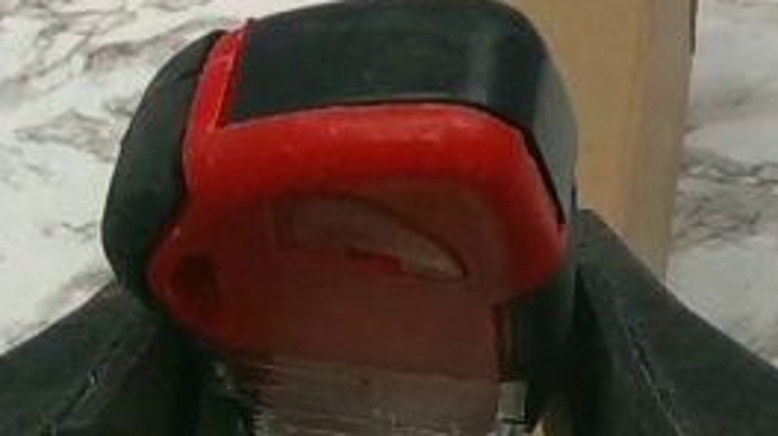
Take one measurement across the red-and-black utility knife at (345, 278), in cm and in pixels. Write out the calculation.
Actual size ~ 3.9 cm
Opposite edges: (123, 274), (574, 284)
Apparent size = sqrt((574 - 123)**2 + (284 - 274)**2) = 451 px
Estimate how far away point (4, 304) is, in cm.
47.6
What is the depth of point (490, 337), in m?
0.10
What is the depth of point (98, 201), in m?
0.50
